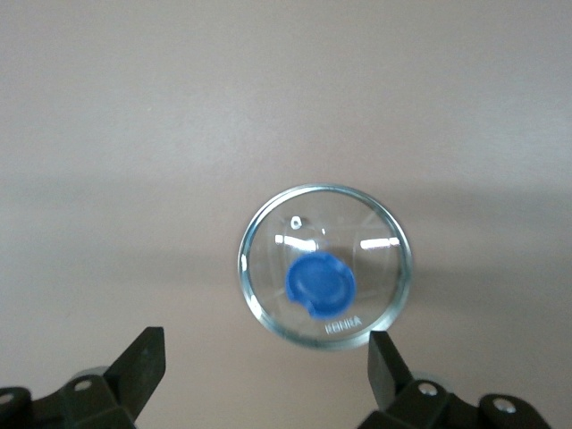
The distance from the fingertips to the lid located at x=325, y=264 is 14.7 cm.
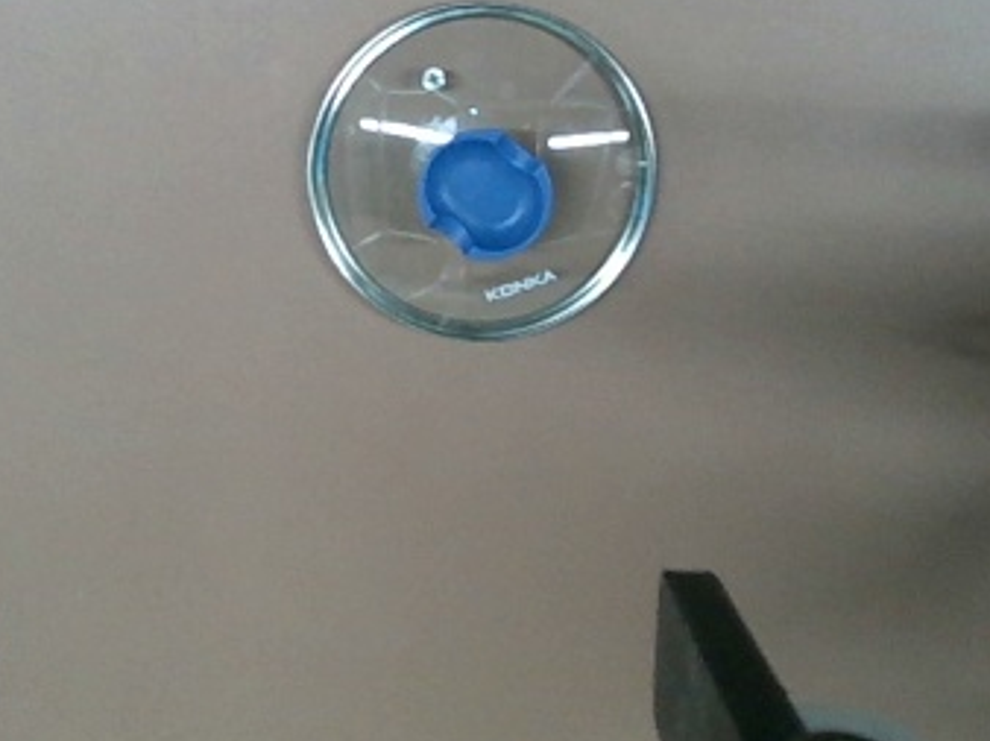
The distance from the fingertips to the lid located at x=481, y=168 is 37.1 cm.
